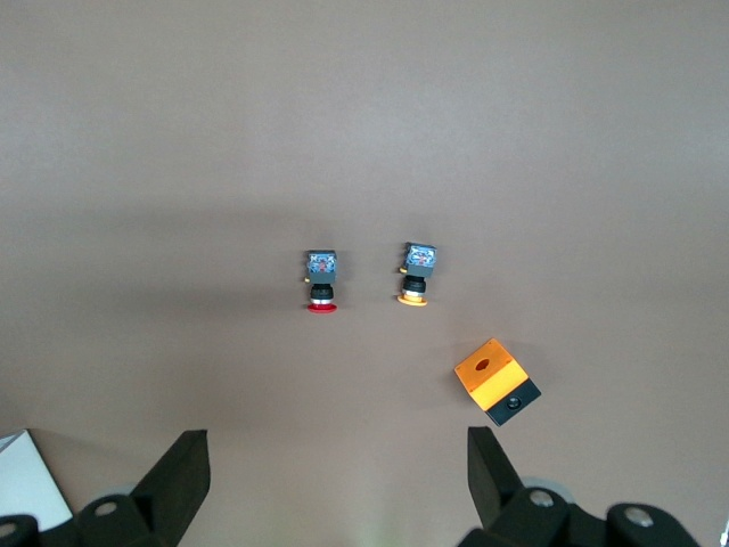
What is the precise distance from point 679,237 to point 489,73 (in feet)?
1.133

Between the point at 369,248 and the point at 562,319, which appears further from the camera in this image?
the point at 562,319

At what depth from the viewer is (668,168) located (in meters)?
0.571

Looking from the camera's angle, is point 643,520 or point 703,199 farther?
point 703,199

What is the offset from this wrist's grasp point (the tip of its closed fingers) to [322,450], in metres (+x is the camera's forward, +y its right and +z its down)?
(0.469, -0.053, 0.193)

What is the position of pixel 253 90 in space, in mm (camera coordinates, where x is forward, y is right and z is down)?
(512, -133, -216)

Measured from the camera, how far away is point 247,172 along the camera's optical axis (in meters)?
0.534

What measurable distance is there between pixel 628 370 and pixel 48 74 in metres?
0.838

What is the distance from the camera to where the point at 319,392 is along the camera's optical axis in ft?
2.002

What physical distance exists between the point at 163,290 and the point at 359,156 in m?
0.300

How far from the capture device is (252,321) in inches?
22.79

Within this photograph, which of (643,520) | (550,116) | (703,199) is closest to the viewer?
(643,520)

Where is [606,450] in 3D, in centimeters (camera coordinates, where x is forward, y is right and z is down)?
(66.8, 36.6, 26.8)

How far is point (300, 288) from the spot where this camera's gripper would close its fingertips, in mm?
419

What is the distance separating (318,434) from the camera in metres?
0.626

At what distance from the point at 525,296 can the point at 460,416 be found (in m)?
0.196

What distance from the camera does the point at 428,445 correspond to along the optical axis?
0.644 metres

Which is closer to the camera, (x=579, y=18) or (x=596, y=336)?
(x=579, y=18)

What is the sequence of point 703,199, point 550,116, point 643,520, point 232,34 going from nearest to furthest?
point 643,520 < point 232,34 < point 550,116 < point 703,199

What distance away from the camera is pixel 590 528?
0.329ft

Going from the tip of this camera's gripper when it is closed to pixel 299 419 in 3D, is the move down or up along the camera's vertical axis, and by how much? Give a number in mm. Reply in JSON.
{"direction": "down", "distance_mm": 143}

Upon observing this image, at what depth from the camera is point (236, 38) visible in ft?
1.632

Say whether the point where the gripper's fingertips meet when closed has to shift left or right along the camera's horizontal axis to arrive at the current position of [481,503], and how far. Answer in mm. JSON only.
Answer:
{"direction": "right", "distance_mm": 45}

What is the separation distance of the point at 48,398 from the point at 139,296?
0.192m

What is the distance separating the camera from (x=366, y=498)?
25.95 inches

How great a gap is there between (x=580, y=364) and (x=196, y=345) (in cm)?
53.5

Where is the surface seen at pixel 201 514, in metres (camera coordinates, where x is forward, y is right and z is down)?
(0.643, -0.245, 0.352)
